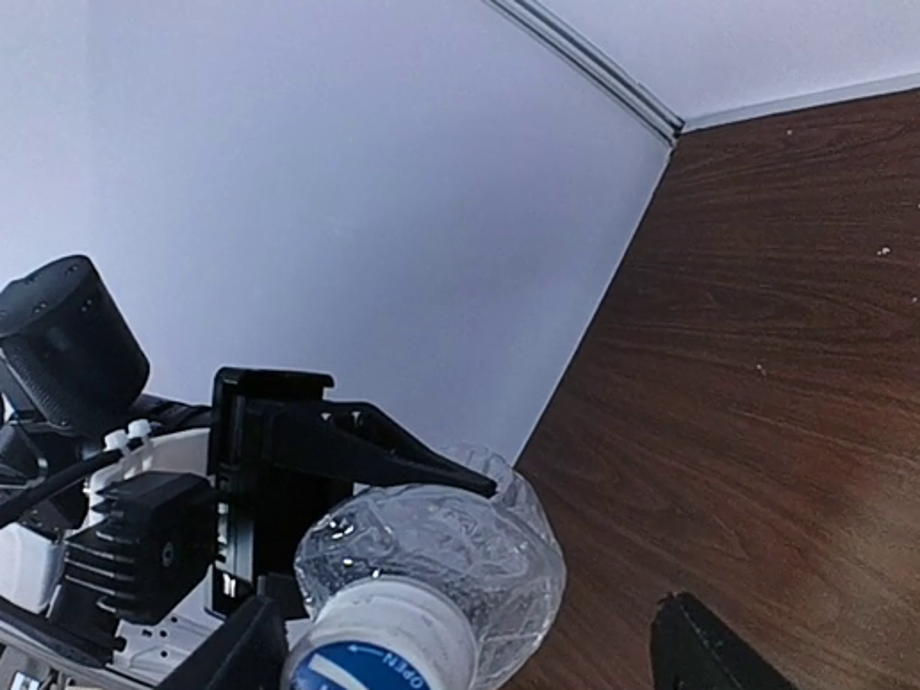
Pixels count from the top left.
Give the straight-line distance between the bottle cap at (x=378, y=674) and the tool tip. It measures 2.3 centimetres.
